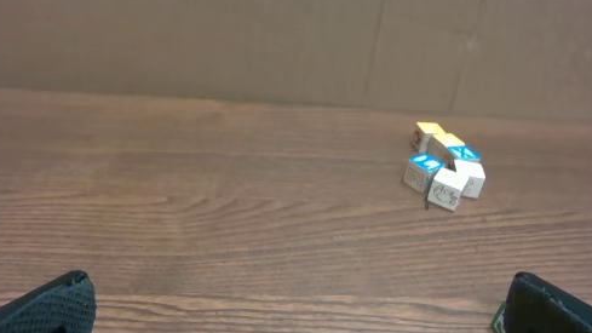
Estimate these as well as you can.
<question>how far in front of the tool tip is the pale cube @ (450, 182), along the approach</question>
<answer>Still 28.0 centimetres.</answer>
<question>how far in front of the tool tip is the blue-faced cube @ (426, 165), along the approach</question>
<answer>Still 30.9 centimetres.</answer>
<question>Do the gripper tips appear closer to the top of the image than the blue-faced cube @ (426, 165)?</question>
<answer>No.</answer>
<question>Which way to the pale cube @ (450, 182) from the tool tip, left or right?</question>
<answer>Should be right.</answer>
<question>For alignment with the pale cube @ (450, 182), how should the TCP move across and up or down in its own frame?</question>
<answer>The in-plane displacement from the gripper axis to the pale cube @ (450, 182) amounts to 16.0 centimetres to the right and 13.1 centimetres down.</answer>
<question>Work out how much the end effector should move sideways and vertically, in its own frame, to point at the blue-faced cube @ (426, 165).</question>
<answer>It's 14.3 centimetres to the right and 12.7 centimetres down.</answer>
